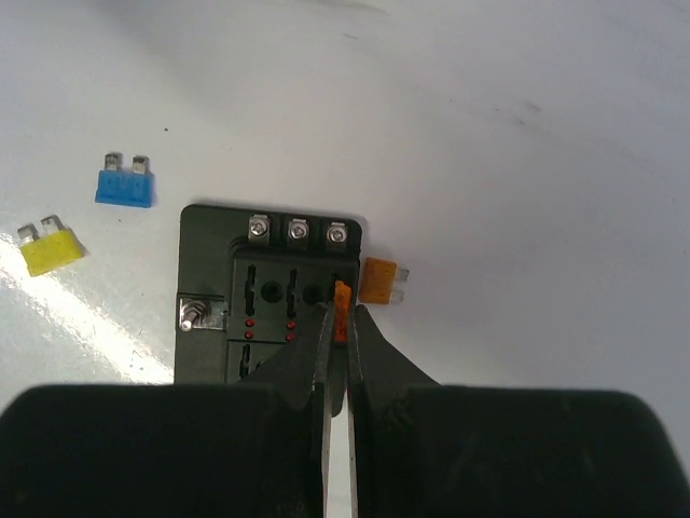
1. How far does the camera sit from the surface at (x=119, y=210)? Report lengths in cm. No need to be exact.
16 cm
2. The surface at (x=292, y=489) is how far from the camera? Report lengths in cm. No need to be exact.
5 cm
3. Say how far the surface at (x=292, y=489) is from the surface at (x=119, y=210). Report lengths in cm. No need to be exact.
15 cm
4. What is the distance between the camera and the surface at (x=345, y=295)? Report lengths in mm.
146 mm
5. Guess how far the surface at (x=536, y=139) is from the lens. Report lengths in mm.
174 mm
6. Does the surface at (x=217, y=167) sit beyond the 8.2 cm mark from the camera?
yes
